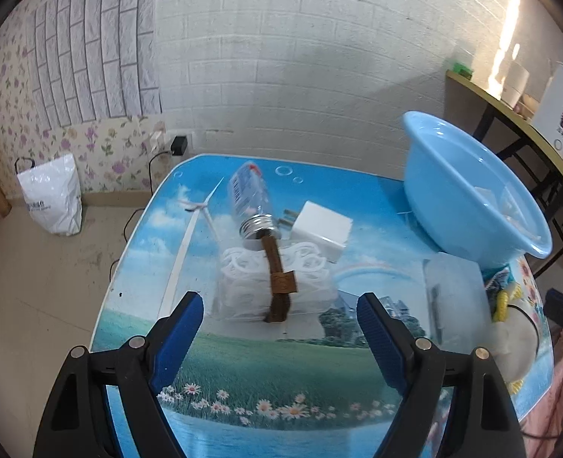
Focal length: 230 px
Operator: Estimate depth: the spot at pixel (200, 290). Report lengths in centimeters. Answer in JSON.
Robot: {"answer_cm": 16.3}
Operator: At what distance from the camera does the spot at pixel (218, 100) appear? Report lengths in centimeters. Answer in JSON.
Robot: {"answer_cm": 59.5}
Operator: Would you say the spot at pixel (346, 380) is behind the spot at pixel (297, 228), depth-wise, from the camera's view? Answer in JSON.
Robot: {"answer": false}
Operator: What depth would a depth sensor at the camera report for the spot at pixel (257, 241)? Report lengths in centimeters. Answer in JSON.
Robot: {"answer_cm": 16.7}
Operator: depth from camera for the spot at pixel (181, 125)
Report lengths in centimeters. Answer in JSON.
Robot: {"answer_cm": 64.8}
